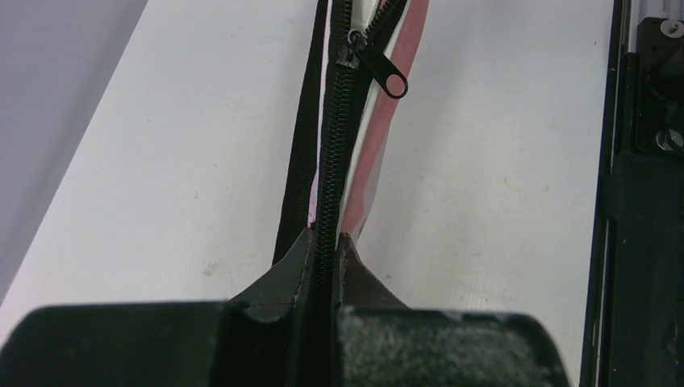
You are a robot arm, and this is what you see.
how far away is the slider at column 352, row 42 from the camera in this shot
A) 12cm
B) 22cm
C) 7cm
A
how far away is the black rail at column 645, row 201 from the camera in this shot
A) 41cm
B) 25cm
A
how far away is pixel column 88, row 143 from the camera in this shot
A) 93cm
B) 51cm
C) 169cm
B
how far away is pixel column 542, row 55 from the camera in this shot
A) 23cm
B) 11cm
C) 97cm
D) 48cm
D
how far away is pixel column 441, row 229 from the camera in this shot
A) 43cm
B) 9cm
C) 15cm
D) 25cm
A
how far away is pixel column 63, row 177 from the camera in this shot
A) 50cm
B) 85cm
A
